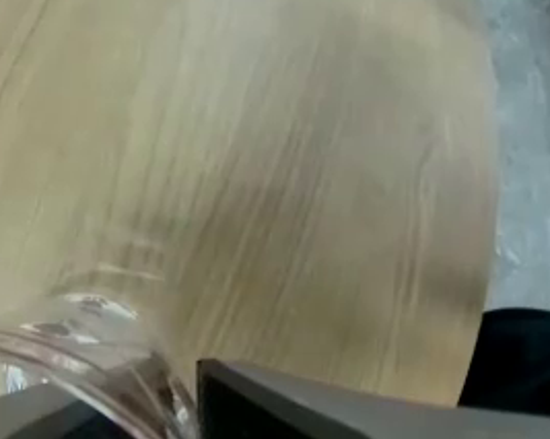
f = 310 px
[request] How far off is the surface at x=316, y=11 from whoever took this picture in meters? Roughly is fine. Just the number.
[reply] 0.16
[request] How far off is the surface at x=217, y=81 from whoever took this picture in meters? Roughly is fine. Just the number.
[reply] 0.14
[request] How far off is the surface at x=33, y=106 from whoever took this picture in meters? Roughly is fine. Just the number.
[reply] 0.11
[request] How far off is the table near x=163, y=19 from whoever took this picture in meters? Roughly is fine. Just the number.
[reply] 0.13
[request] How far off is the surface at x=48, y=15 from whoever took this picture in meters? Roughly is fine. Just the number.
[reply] 0.11
